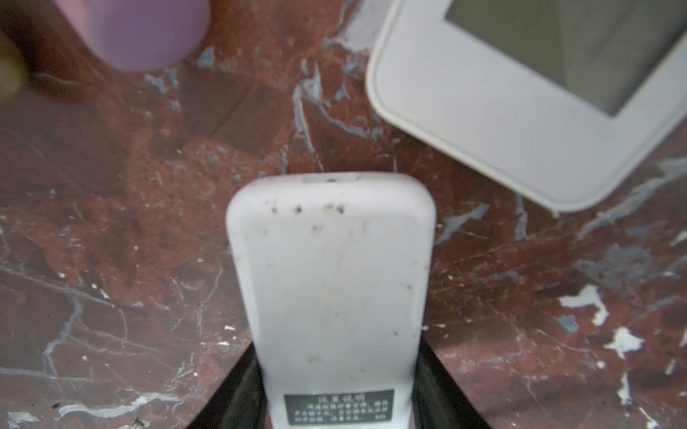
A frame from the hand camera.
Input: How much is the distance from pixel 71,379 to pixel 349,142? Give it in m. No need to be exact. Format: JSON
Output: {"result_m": 0.22}
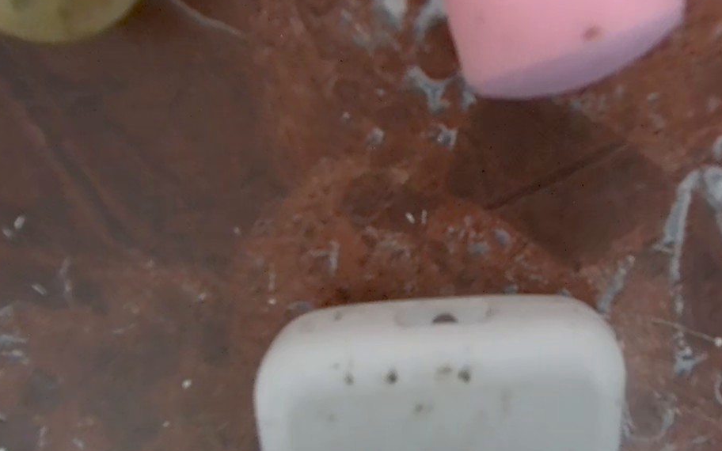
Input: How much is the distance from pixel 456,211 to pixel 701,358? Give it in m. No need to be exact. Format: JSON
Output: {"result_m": 0.05}
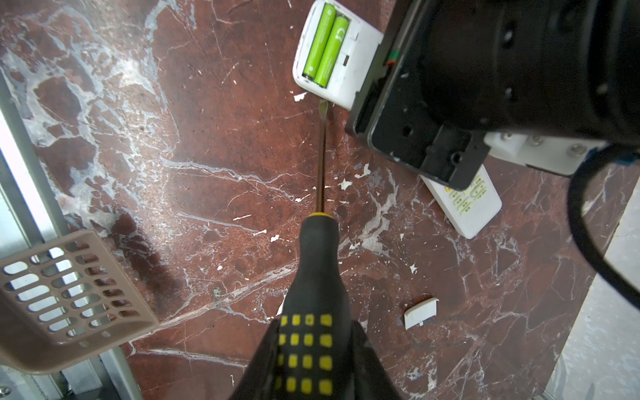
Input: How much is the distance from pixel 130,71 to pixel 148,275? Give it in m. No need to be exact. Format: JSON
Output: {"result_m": 0.15}
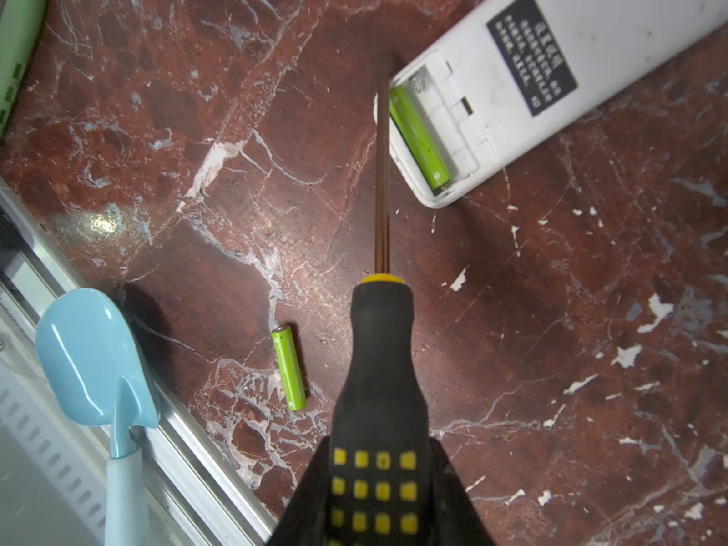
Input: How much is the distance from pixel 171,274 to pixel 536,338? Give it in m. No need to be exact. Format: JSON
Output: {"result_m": 0.20}
